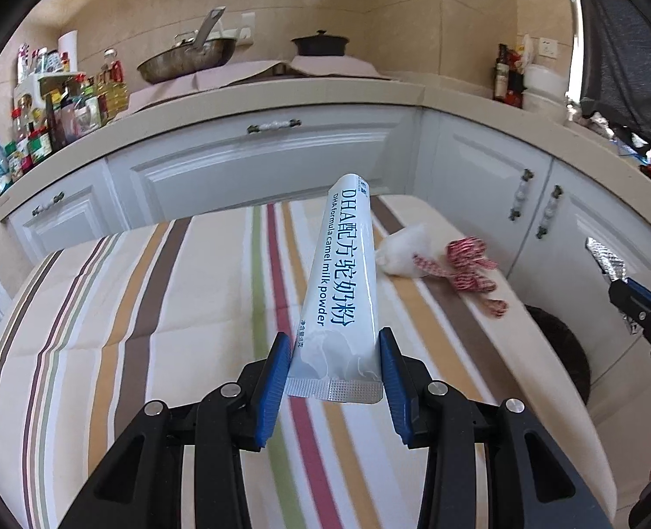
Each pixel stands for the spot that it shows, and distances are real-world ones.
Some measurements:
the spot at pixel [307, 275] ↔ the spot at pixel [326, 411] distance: 0.14m
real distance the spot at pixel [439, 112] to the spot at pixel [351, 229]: 0.65m
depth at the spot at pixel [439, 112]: 0.58m
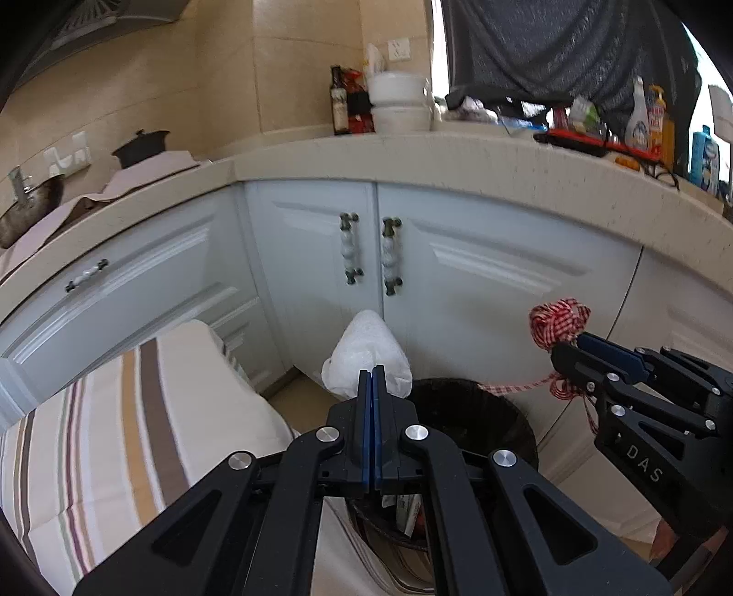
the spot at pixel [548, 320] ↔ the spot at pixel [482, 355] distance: 0.25m
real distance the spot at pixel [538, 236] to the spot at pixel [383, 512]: 0.43m
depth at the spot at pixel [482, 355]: 0.39m
